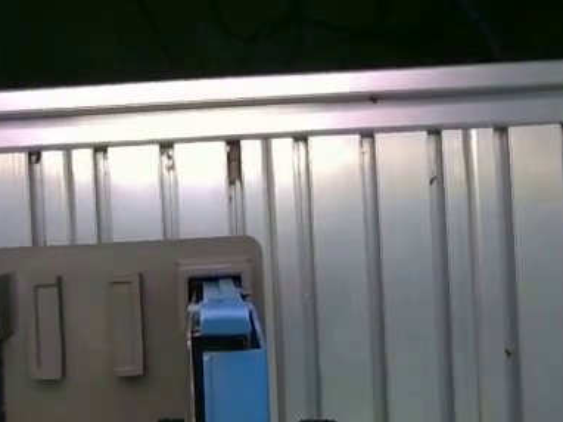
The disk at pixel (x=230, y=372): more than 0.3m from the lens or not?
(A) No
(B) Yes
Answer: (A) No
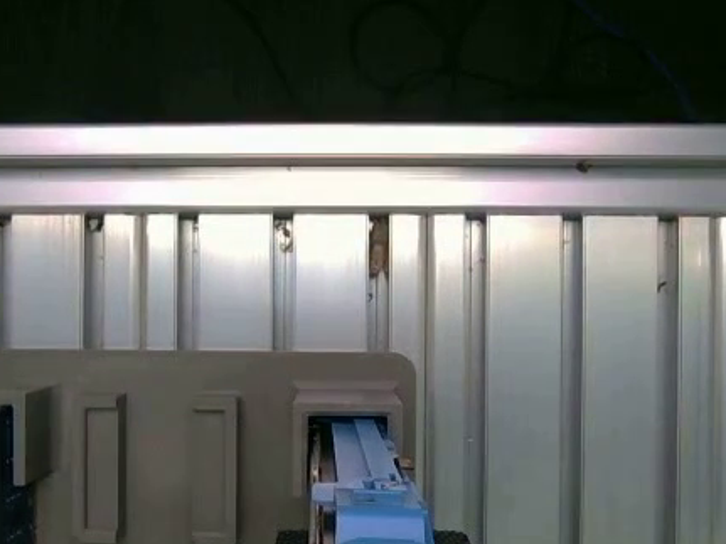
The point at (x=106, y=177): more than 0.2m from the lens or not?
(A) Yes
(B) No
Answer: (A) Yes
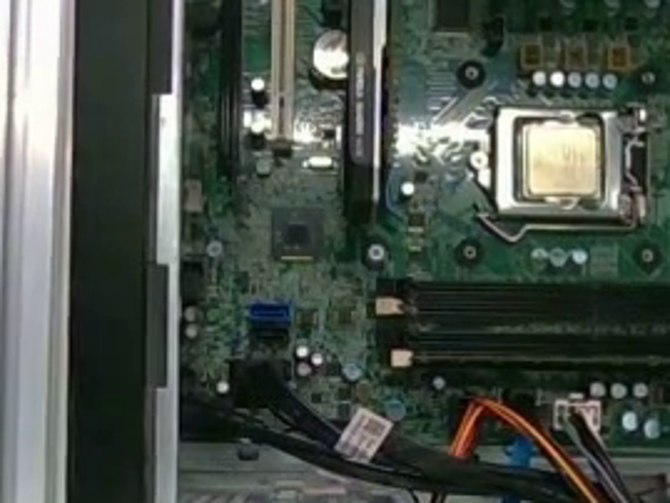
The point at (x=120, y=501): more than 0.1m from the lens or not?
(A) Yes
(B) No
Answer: (A) Yes
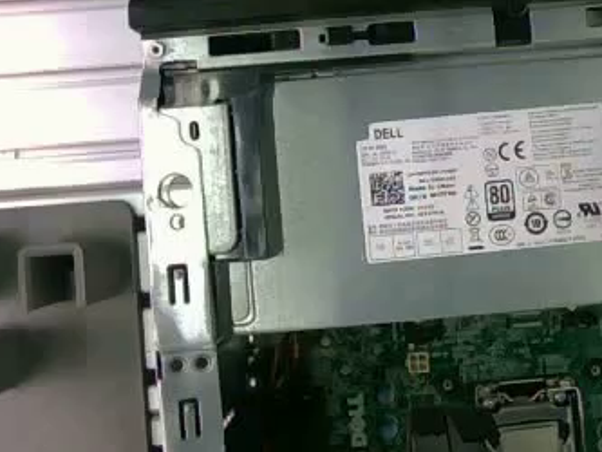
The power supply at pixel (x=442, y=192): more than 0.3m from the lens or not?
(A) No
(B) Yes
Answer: (A) No
